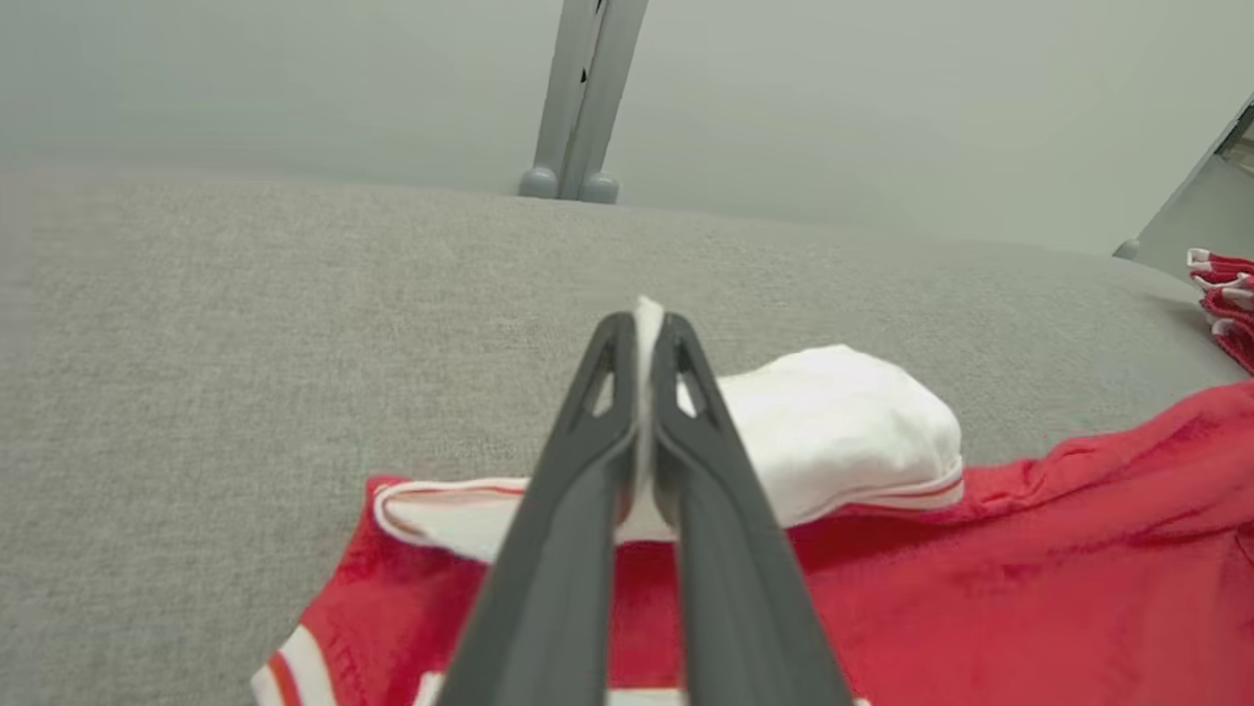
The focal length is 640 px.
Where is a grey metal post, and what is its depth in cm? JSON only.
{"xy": [599, 16], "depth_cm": 61.0}
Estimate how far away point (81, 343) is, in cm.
21.2
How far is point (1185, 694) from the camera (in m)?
0.209
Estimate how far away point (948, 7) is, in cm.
69.7
